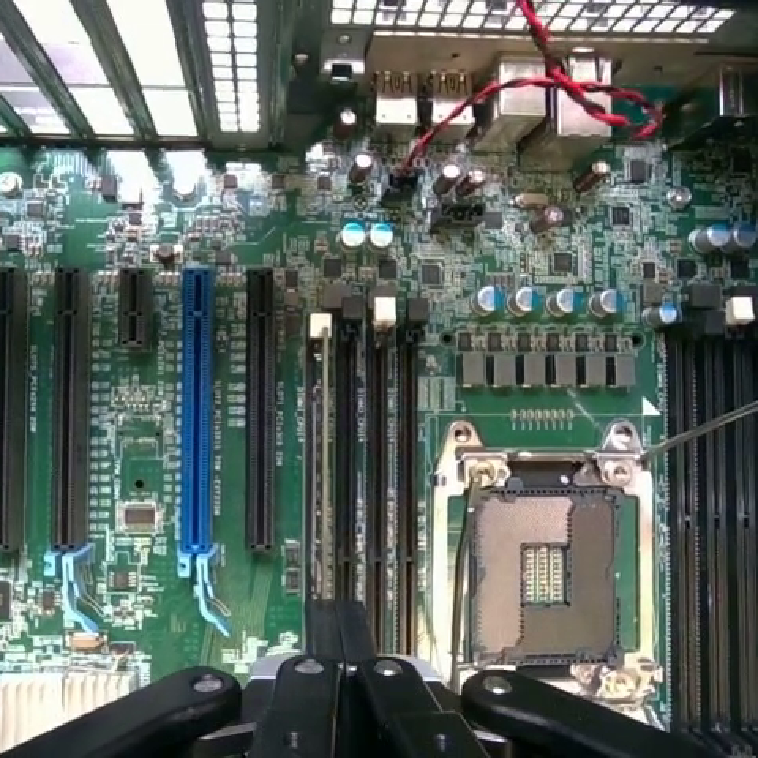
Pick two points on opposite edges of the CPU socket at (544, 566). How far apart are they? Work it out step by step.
Physical span ≈ 5.8 cm
Endpoints: (544, 490), (544, 664)
Apparent span = 664 - 490 = 174 px
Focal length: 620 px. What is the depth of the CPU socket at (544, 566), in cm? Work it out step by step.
Distance = focal length × physical span / apparent span = 620 × 5.8 / 174 = 20.7 cm
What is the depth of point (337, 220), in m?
0.211
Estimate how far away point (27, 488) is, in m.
0.203
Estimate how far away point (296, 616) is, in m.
0.205
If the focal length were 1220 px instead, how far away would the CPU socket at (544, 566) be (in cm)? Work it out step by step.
Distance = focal length × physical span / apparent span = 1220 × 5.8 / 174 = 40.7 cm
